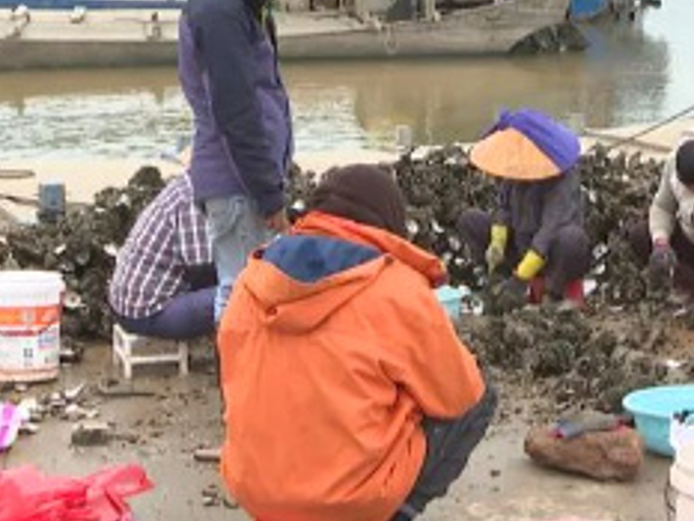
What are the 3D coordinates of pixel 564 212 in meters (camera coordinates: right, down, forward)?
(0.89, -0.20, 6.75)

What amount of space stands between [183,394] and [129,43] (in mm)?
23623

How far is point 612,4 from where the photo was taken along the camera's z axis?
118 feet

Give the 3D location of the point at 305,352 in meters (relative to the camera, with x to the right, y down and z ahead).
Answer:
(-0.09, 0.21, 3.79)

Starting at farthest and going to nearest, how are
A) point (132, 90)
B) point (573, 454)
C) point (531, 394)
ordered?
point (132, 90)
point (531, 394)
point (573, 454)

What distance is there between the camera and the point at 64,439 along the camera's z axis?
17.9 ft

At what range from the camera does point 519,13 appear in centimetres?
3076

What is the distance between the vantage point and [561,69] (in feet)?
101

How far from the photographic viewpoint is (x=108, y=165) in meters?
11.5

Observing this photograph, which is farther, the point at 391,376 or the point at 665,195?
the point at 665,195

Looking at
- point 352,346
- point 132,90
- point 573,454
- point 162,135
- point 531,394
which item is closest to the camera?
point 352,346

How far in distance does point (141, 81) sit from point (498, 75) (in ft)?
20.6

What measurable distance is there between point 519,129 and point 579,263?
613mm

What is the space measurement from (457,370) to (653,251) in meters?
3.22

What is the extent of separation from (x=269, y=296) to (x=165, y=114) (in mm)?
21814

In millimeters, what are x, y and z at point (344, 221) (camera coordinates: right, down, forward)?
(-5, -89, 3884)

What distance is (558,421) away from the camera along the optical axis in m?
5.29

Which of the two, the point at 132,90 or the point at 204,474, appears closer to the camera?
the point at 204,474

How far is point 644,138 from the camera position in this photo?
11210mm

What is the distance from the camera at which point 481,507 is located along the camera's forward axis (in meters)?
4.76

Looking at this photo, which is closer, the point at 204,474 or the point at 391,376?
the point at 391,376

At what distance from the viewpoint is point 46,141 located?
23.0 metres

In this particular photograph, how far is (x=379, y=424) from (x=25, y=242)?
11.2ft
